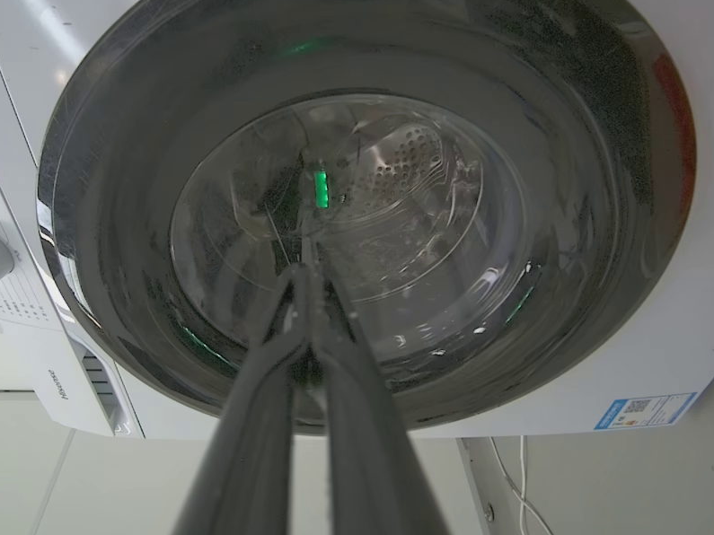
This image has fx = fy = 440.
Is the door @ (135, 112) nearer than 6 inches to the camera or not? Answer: No.
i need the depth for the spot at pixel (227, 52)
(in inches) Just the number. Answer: 9.6
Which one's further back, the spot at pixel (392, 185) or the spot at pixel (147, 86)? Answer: spot at pixel (392, 185)
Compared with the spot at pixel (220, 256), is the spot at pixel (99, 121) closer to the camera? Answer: Yes.
